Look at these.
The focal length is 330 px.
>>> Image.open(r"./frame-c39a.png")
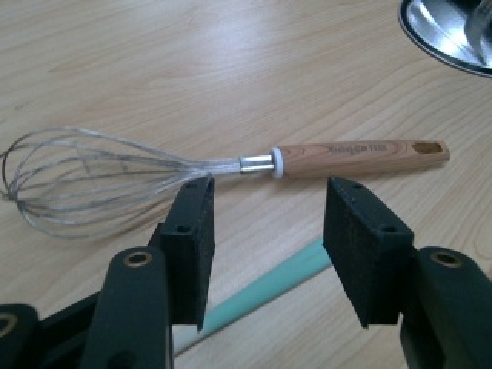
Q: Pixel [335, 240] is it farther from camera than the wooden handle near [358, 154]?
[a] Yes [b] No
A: [b] No
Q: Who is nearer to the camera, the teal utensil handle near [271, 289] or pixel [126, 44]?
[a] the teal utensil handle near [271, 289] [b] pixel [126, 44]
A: [a] the teal utensil handle near [271, 289]
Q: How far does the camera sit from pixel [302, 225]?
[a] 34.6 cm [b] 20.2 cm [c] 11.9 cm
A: [b] 20.2 cm
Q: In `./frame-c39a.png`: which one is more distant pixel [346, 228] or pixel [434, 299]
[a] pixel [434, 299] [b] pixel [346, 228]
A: [b] pixel [346, 228]
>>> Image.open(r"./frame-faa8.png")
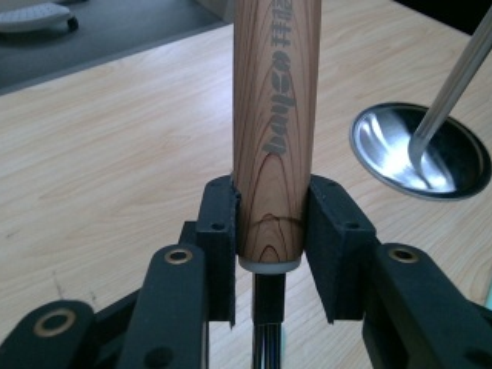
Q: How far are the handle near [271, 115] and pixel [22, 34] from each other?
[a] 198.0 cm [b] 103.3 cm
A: [a] 198.0 cm
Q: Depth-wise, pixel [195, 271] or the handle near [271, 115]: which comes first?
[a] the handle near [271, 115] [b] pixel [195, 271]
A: [b] pixel [195, 271]
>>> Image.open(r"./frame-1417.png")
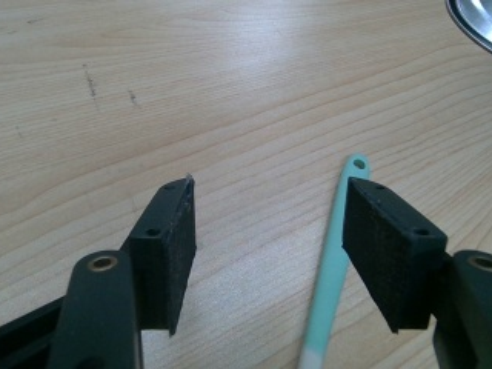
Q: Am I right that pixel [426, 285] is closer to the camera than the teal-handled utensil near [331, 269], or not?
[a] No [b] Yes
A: [b] Yes
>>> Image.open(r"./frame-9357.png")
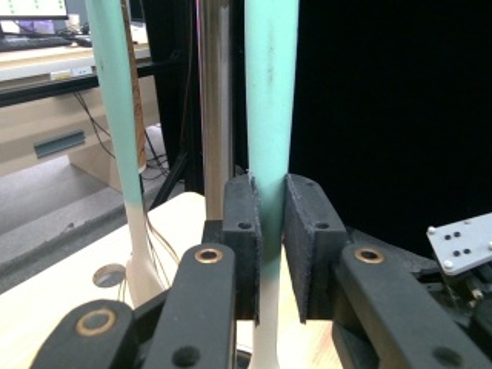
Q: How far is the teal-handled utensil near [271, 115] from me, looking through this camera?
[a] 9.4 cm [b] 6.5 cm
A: [a] 9.4 cm
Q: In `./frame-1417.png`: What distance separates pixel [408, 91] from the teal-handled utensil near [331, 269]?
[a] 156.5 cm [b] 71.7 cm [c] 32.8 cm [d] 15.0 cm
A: [d] 15.0 cm
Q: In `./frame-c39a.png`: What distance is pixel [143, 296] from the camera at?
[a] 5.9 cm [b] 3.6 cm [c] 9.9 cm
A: [a] 5.9 cm
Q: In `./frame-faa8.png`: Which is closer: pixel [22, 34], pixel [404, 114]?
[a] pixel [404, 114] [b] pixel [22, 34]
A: [a] pixel [404, 114]
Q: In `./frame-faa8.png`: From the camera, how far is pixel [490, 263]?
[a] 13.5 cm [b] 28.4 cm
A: [b] 28.4 cm
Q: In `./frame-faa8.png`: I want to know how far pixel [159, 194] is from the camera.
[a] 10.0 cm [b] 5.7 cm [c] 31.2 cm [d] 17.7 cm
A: [c] 31.2 cm
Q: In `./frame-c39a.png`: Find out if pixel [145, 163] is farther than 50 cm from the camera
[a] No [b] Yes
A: [a] No
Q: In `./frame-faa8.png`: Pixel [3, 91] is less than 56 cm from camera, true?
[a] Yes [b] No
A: [b] No
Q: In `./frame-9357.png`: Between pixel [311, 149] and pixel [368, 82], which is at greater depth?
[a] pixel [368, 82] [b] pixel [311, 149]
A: [b] pixel [311, 149]
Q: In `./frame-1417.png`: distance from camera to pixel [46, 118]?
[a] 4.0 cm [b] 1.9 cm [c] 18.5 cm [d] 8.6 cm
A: [c] 18.5 cm
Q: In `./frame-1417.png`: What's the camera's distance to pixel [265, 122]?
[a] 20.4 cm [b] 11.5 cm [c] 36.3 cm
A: [a] 20.4 cm
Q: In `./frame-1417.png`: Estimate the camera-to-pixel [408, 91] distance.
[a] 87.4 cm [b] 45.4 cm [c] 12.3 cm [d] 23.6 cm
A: [d] 23.6 cm
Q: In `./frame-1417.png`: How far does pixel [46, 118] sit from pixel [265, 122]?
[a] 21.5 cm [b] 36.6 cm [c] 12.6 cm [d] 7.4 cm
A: [c] 12.6 cm
